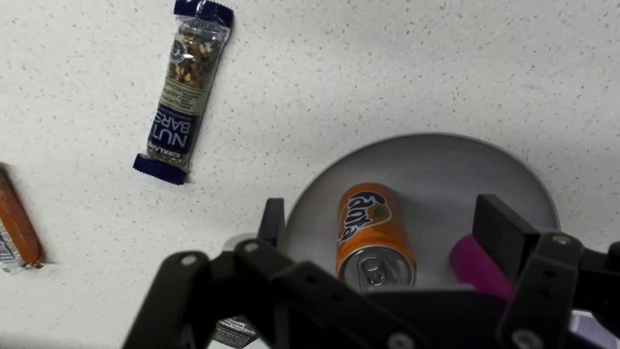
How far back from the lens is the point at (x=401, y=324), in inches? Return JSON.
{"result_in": 3.0}
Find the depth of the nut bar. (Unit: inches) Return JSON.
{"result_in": 11.6}
